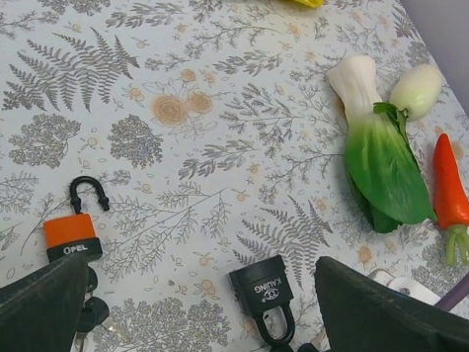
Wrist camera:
> Quick one: is the black padlock @ (262, 288) leftward of the tool tip?
no
> How far to the left or right of where the gripper is pointing is the bok choy in inches?
My estimate is 8.4 in to the right.
> In the direction the fingers point, how far is the orange OPEL padlock @ (73, 239) ahead of the jaws in inches?
4.7 in from the fingertips.
> How far is the orange OPEL padlock @ (73, 239) laterally from where the fingertips are in inches?
4.5 in to the left, more or less.
> camera to the bok choy distance pls
In inches, please.
About 18.0 in from the camera.
